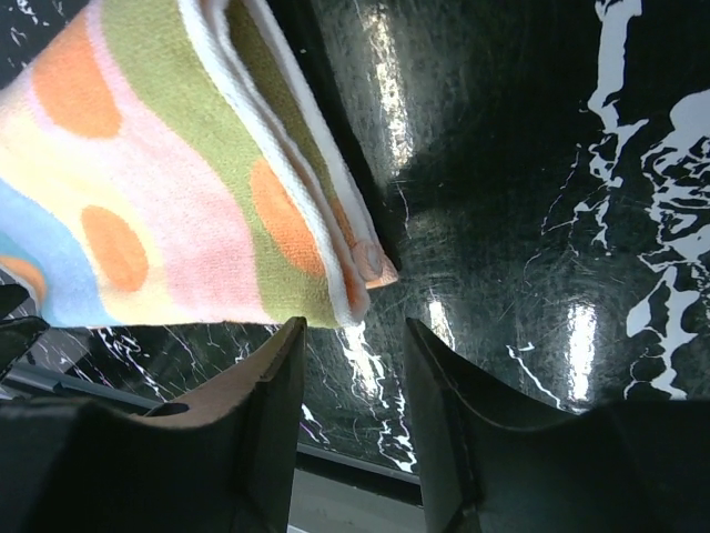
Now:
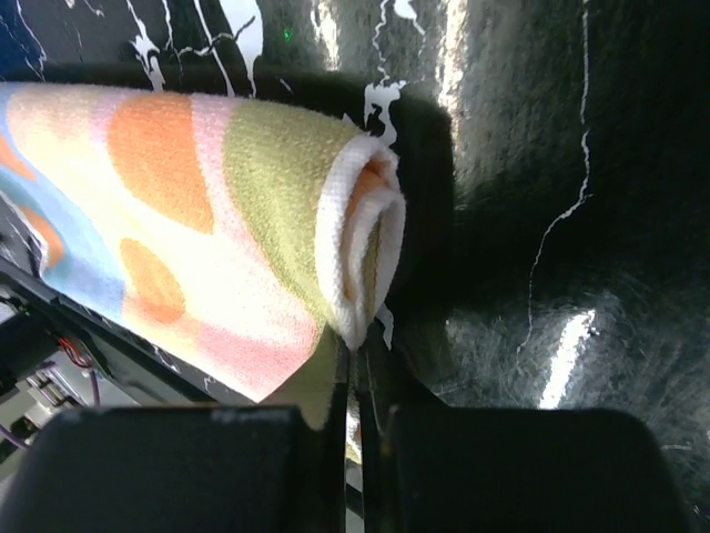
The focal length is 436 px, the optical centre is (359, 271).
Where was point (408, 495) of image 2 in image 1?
on the gripper
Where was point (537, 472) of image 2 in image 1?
on the gripper
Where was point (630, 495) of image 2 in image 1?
on the gripper
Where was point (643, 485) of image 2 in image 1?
on the gripper
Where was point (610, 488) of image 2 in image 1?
on the gripper
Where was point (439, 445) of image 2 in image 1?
on the gripper
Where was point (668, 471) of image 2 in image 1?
on the gripper
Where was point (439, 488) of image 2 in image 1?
on the gripper
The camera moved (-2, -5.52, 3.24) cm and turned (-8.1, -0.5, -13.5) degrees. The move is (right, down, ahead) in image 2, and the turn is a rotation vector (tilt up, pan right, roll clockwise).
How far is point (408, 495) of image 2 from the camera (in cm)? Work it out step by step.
Same point in image 1: it moves with the camera, so can't triangulate
Depth by eye ~ 3.1 cm
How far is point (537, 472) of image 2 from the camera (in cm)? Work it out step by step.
Same point in image 1: it moves with the camera, so can't triangulate
Depth by eye ~ 3.1 cm
